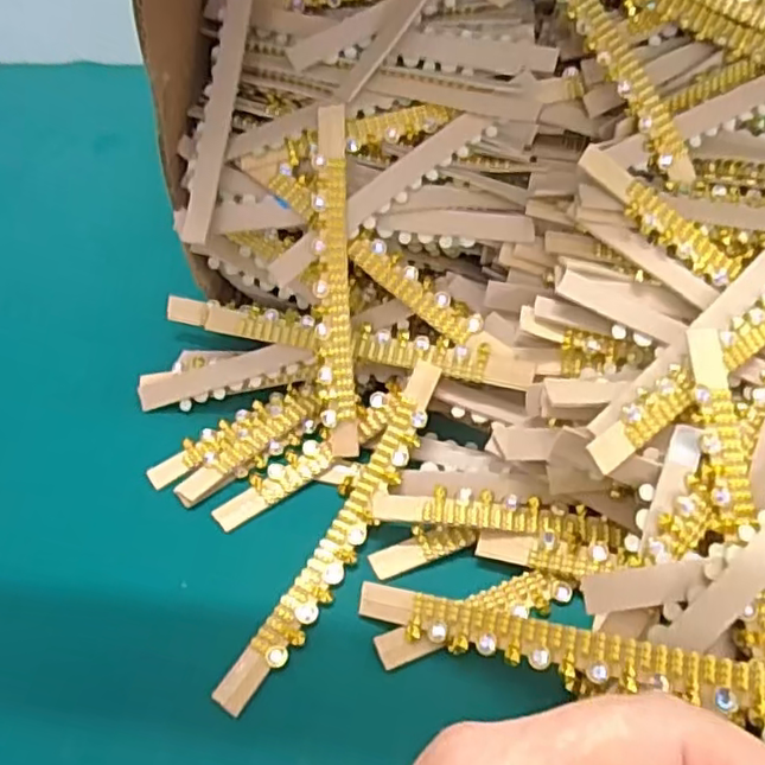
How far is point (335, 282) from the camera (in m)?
0.419
